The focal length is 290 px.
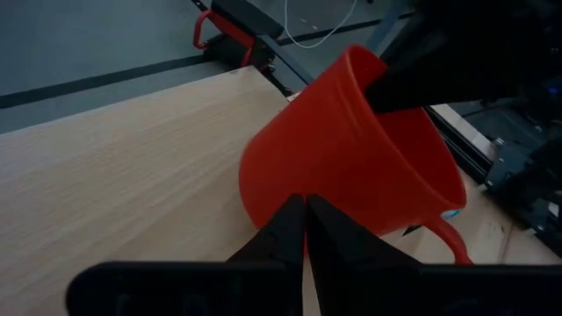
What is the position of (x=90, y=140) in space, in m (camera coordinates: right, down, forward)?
(-0.116, -0.012, 0.170)

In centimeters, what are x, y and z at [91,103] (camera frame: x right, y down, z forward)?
(-88.8, -26.8, 130.7)

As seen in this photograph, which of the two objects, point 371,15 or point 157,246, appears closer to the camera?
point 157,246

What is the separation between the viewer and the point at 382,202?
0.117 metres

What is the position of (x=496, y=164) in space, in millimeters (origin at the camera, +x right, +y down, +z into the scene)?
(436, 7, 574)

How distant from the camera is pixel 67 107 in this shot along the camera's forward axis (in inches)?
49.21

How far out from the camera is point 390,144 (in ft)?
0.342

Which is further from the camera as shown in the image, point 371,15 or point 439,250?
point 371,15

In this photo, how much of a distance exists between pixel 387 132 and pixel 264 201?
83 mm

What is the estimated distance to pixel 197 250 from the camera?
15.8 centimetres

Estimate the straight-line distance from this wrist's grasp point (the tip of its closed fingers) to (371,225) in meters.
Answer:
0.036

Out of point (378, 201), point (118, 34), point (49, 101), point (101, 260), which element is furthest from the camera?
point (118, 34)

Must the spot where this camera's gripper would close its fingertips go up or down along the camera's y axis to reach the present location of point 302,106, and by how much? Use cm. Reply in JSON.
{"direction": "up", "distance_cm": 4.4}

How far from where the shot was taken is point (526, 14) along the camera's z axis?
0.341 feet

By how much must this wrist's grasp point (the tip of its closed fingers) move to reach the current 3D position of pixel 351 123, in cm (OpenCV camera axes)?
(1.6, -3.4, 0.0)

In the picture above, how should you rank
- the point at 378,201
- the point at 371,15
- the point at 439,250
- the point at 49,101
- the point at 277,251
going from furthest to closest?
the point at 371,15
the point at 49,101
the point at 439,250
the point at 378,201
the point at 277,251

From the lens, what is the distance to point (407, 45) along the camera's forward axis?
0.160 meters

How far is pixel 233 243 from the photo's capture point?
6.59 inches

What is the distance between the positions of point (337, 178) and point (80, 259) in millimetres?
129

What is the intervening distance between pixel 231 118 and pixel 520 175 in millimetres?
565

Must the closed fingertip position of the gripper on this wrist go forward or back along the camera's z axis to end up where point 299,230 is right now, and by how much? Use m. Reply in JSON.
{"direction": "back", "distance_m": 0.034}

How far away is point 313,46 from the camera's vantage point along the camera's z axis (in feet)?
7.769

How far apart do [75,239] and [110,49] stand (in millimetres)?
1688

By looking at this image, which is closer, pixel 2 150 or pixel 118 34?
pixel 2 150

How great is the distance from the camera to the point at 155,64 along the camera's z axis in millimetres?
1550

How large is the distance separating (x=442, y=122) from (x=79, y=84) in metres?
1.518

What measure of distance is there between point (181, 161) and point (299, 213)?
12.3 centimetres
